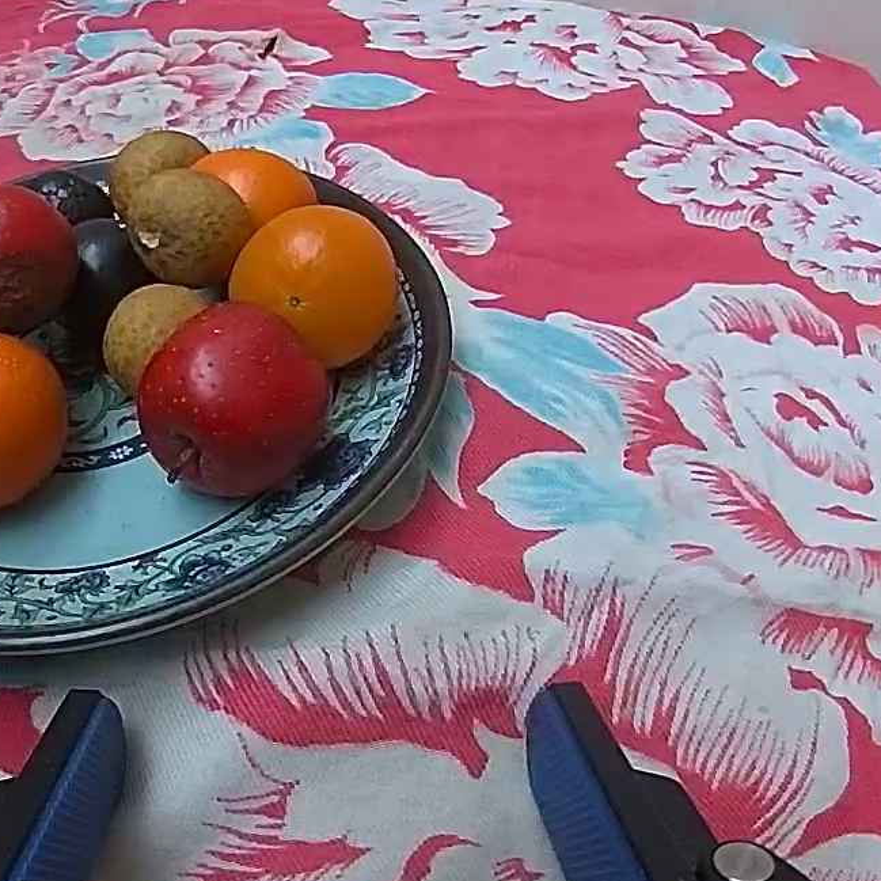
- camera-nearest of the tan fruit near (150, 314) and the red fruit near (232, 401): red fruit
- the red fruit near (232, 401) width (real) (centimetres): 3.1
- the plate near (111, 553) distance from the red fruit near (232, 401) (centimetres): 3.5
- the plate near (111, 553) z distance from camera (centimetres): 14.0
